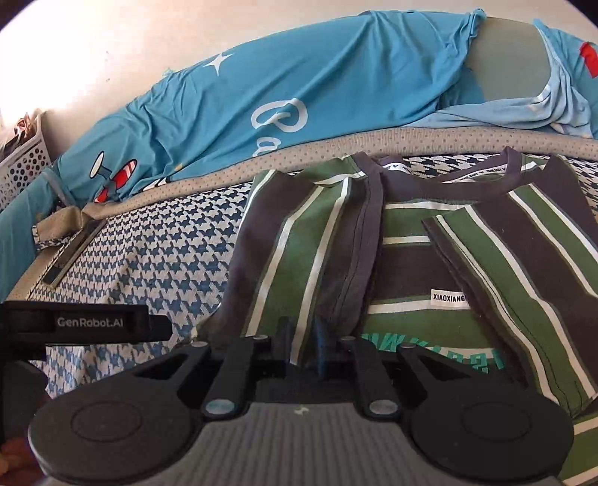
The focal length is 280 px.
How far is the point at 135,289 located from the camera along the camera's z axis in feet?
0.844

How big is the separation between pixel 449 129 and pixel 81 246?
1.836 ft

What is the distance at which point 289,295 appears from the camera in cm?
17.2

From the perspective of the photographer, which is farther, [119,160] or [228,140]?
[119,160]

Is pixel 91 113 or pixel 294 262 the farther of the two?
pixel 91 113

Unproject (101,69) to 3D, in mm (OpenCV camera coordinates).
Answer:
(-420, -401, 367)

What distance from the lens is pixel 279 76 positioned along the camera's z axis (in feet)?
0.949

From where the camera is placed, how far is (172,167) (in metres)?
0.385

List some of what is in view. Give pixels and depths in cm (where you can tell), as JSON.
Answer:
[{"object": "houndstooth bed cover", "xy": [168, 261], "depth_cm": 27.1}, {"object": "white perforated basket", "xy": [22, 164]}]

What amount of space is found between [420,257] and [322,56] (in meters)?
0.261

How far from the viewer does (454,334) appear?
134 mm

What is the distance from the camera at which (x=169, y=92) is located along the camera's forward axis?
1.078ft

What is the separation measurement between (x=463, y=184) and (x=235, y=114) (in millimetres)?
286

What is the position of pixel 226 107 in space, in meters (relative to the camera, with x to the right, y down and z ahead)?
(-0.099, -0.204, 0.326)

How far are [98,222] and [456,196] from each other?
543 millimetres

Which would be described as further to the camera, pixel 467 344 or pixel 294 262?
pixel 294 262

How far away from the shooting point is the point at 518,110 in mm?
213

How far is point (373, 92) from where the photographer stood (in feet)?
0.894
